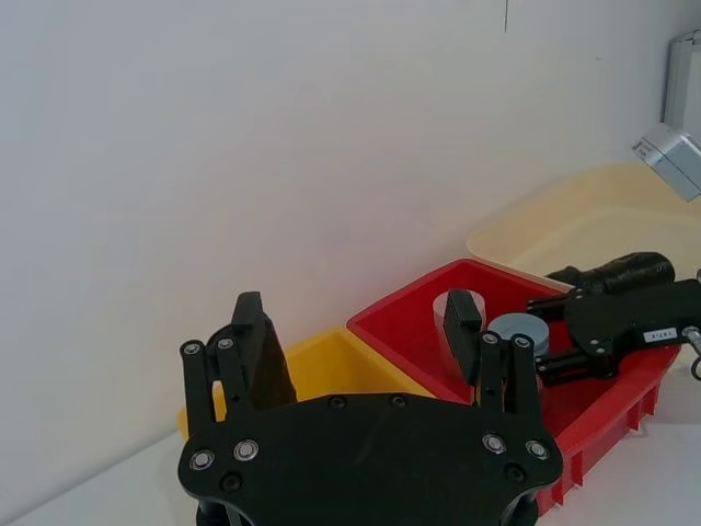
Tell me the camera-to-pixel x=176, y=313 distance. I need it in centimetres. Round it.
Roughly 44 cm
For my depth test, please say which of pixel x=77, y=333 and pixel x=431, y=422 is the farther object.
Pixel x=77, y=333
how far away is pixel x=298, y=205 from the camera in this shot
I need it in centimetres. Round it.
Roughly 48 cm
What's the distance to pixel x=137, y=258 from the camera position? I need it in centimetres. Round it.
Roughly 40 cm
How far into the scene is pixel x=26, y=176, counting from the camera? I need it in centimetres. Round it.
Roughly 34 cm
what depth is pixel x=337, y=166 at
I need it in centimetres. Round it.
Roughly 49 cm
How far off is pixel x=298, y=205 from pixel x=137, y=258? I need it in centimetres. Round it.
Roughly 17 cm
